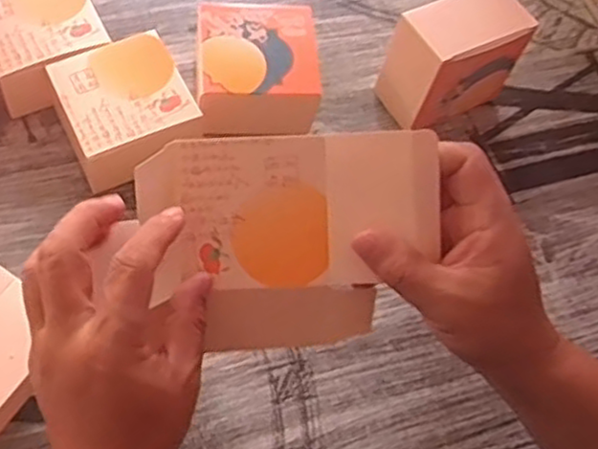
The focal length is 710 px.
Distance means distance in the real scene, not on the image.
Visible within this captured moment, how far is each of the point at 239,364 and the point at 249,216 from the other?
0.116 meters

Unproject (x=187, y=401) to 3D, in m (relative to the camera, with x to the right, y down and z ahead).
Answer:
(-0.057, 0.089, 0.358)

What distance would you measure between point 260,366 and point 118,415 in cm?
15.0

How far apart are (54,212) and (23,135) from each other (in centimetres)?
7.2

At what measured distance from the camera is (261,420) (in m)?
0.453

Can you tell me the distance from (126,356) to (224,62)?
0.832 ft

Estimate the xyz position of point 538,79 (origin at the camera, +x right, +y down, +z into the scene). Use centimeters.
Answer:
(19.8, -12.1, 62.2)

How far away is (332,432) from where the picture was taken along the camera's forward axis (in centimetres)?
45.7

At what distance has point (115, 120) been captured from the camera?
47.7cm

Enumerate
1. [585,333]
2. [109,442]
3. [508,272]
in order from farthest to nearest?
[585,333] → [508,272] → [109,442]

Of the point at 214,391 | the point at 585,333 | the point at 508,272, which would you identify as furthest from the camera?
the point at 585,333

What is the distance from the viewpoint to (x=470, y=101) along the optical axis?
57.7cm

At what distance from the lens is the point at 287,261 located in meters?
0.407

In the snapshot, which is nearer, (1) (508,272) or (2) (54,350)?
(2) (54,350)

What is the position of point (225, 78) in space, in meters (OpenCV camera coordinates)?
(-0.053, -0.104, 0.505)

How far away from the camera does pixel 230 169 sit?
15.62 inches

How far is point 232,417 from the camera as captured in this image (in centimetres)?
45.2

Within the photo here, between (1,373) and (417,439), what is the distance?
25.8 cm

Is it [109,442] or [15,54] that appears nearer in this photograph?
[109,442]

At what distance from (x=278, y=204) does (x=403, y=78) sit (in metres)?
0.190

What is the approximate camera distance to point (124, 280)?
34.0cm

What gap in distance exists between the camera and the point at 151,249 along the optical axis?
354mm

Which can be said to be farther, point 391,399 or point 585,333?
point 585,333
